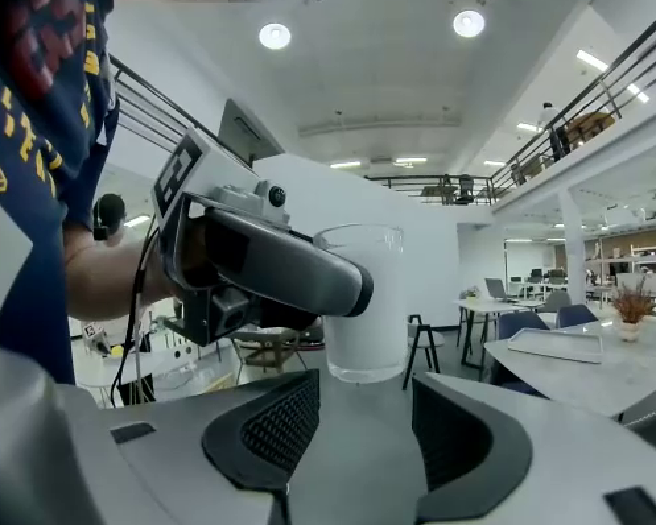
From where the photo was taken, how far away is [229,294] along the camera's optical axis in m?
0.141

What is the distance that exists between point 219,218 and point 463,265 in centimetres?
623.1

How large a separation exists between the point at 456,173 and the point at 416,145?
6.476ft

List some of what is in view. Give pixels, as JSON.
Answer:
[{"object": "cup", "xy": [371, 311]}]

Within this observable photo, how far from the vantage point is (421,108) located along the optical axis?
4.690 m

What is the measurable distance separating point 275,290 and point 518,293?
8.279 metres

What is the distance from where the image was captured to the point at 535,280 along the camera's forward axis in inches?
181.84

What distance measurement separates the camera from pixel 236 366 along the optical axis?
2340 millimetres

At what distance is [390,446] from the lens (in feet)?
3.274

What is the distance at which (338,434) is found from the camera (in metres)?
1.199

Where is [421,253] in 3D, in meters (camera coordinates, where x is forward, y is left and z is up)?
(3.157, -1.590, 0.161)

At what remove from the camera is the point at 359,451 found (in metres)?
1.003

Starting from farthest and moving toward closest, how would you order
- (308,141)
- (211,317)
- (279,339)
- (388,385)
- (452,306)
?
(308,141)
(452,306)
(388,385)
(279,339)
(211,317)

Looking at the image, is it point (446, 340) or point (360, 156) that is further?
point (360, 156)

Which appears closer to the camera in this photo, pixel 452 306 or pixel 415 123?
pixel 452 306

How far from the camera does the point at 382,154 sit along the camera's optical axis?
7.026 m

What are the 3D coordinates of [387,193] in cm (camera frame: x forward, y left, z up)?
(326.0, -99.9, 121.7)

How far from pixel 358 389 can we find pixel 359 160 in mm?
7657
